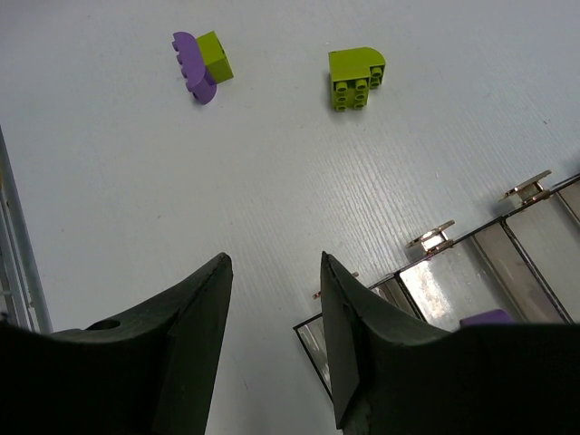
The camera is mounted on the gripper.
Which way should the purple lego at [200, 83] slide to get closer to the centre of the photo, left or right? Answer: right
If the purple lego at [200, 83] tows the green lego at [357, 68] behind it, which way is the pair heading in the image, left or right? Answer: left
